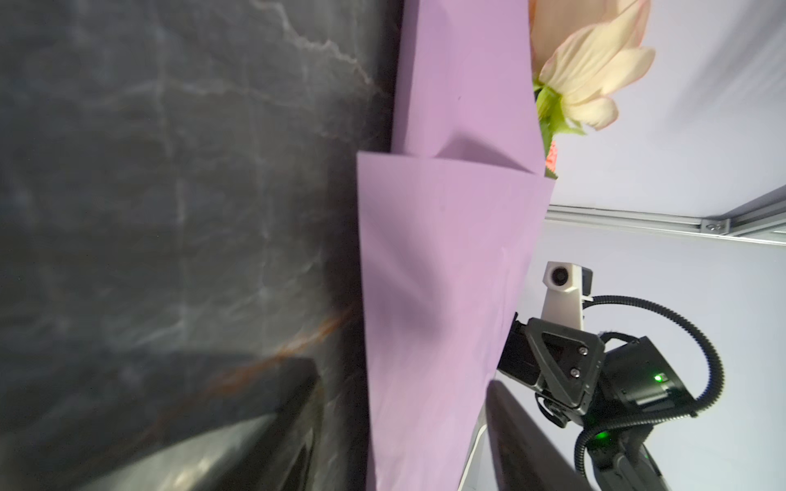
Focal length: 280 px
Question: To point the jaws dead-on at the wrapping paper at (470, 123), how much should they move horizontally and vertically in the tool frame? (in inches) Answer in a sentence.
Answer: Move the gripper 1.2 inches right and 3.1 inches up.

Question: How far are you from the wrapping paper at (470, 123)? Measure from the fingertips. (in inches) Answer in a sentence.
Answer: Distance is 3.9 inches.

